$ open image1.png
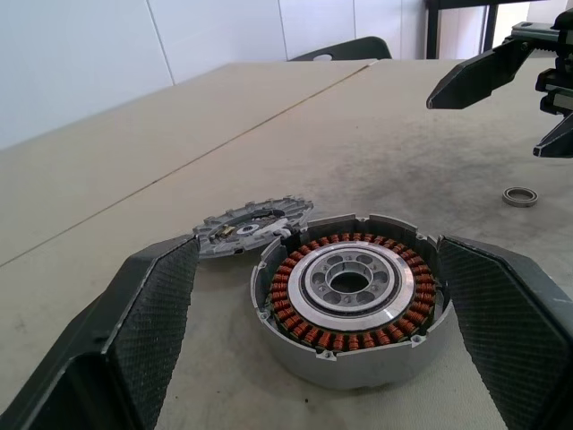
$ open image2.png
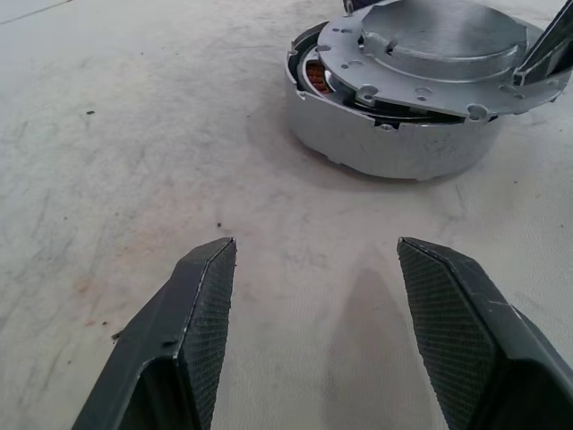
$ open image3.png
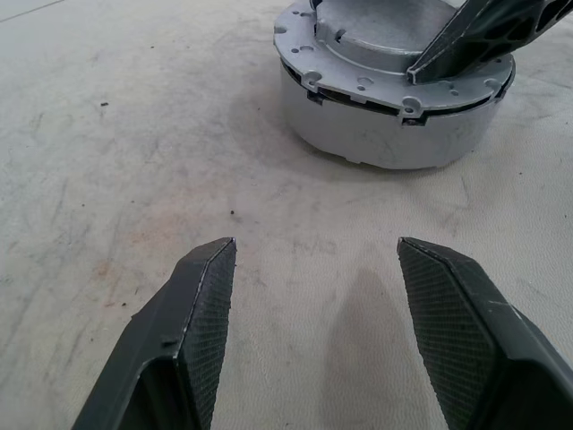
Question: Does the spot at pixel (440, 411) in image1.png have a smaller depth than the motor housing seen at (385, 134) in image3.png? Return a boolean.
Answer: False

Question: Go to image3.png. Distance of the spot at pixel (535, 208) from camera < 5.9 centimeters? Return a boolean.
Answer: False

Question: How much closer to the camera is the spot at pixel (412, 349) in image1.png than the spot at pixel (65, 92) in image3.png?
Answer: 2.6 centimeters.

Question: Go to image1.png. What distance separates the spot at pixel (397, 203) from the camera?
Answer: 25.3 centimeters.

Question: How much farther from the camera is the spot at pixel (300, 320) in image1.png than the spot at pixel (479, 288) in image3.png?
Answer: 8.7 centimeters.

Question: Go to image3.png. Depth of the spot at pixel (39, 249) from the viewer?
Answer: 10.6 centimeters.

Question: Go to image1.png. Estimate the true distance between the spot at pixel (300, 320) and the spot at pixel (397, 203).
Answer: 13.5 centimeters.

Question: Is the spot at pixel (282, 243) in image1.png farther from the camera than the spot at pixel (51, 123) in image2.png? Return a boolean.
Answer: True

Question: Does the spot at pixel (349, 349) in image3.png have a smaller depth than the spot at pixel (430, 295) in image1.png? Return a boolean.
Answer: True

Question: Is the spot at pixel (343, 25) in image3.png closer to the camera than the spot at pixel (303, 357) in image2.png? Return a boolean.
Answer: False

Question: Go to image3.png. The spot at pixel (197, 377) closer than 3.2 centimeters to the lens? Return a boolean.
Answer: False

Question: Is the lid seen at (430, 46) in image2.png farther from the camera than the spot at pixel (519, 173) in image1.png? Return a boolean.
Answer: False

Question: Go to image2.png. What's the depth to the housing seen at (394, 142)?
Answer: 10.7 centimeters.

